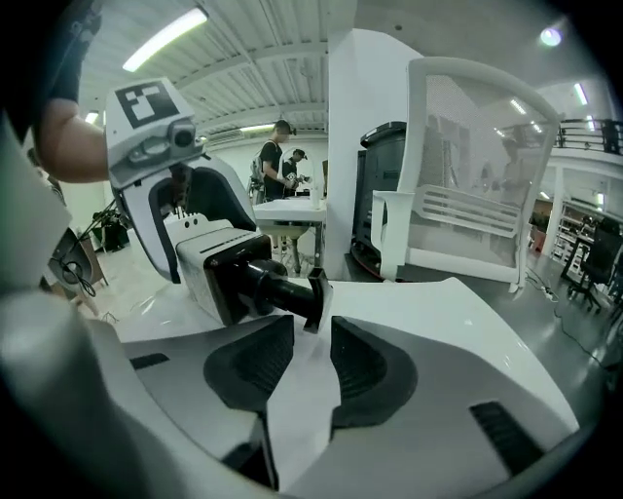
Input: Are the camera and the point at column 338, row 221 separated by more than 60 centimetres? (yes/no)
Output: Yes
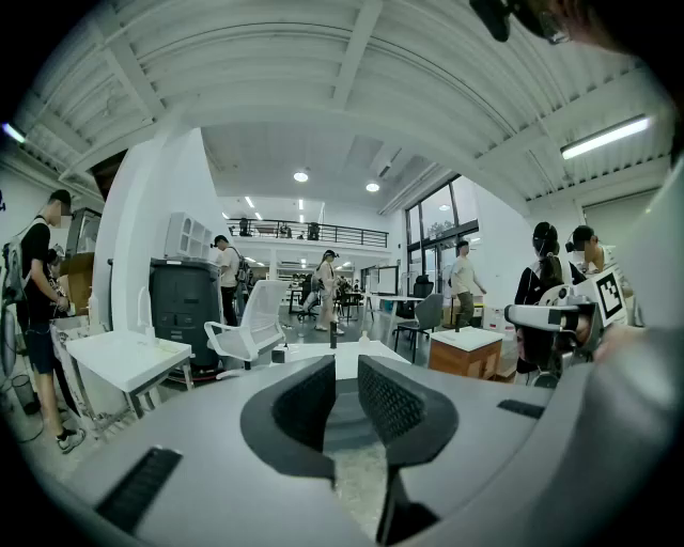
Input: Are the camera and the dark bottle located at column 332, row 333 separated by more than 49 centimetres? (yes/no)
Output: Yes
